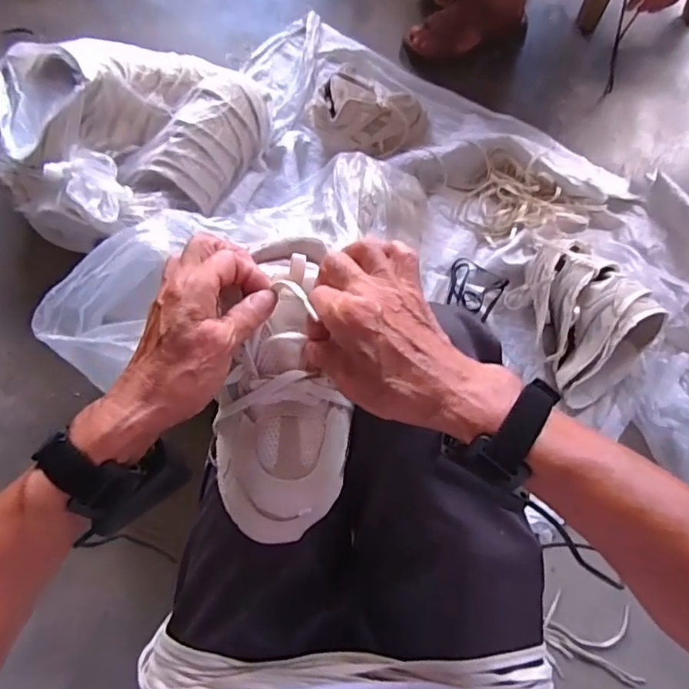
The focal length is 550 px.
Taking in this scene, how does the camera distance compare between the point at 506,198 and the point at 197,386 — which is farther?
the point at 506,198

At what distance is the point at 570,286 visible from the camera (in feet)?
2.956

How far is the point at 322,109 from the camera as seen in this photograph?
1036mm

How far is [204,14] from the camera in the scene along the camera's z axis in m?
1.205

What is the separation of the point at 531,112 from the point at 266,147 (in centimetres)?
56.6

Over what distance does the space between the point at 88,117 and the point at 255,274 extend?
721mm

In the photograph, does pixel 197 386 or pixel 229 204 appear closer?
pixel 197 386

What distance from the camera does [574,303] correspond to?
894 millimetres

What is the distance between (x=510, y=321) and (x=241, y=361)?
71.4 cm

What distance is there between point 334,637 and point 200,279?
0.928 feet

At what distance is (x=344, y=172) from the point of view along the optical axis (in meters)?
0.871

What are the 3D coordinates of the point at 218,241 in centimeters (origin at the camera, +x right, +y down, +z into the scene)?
(-9.1, -7.5, 39.4)

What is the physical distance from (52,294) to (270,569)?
22.12 inches

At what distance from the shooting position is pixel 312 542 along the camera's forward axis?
43.0cm

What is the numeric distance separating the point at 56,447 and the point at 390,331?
206 mm

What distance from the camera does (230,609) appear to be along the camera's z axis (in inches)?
16.25

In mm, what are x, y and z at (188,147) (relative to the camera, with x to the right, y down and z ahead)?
(-268, -339, 937)

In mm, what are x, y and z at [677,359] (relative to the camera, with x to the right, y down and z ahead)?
(590, 27, 968)

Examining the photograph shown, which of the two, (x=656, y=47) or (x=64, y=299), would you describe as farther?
(x=656, y=47)

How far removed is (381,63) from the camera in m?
1.163

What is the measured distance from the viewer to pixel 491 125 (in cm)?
111.3

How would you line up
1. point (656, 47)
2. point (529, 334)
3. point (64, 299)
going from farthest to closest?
point (656, 47), point (529, 334), point (64, 299)

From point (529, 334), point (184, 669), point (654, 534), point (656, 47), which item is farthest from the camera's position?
point (656, 47)
